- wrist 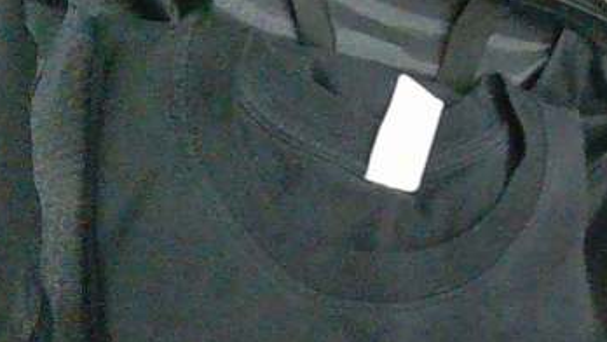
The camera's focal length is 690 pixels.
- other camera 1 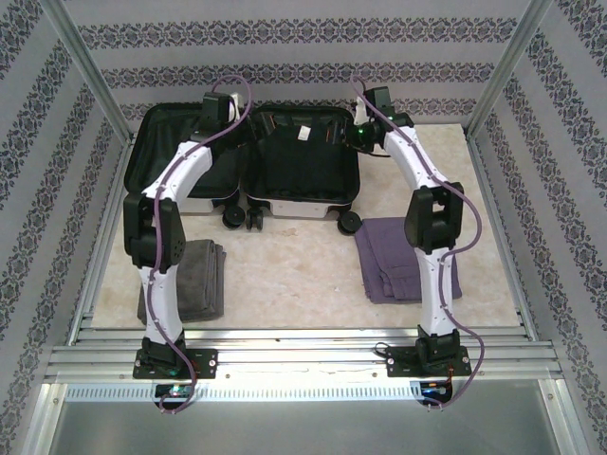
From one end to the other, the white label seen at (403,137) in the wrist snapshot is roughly 4.7 cm.
